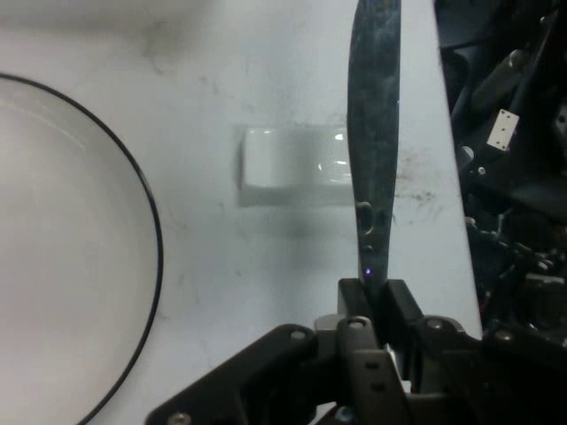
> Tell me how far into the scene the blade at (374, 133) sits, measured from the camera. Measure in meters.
I'd say 0.175 m.
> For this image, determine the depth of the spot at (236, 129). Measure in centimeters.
27.6 cm from the camera.
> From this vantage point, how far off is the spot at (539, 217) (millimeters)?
It's 581 mm away.
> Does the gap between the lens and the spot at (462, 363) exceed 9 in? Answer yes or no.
No
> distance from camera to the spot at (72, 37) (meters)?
The camera is 0.279 m from the spot at (72, 37).
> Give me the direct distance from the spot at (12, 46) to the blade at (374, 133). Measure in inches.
About 8.1 in apart.
